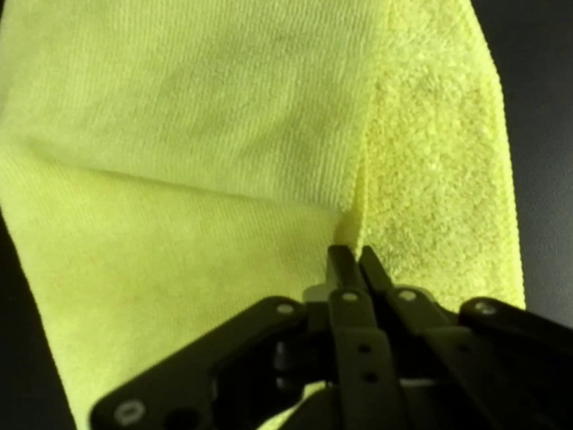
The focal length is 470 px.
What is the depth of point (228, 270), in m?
0.18
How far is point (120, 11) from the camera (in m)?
0.15
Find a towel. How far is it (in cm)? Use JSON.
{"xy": [244, 123], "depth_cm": 15.4}
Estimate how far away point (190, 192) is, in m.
0.17
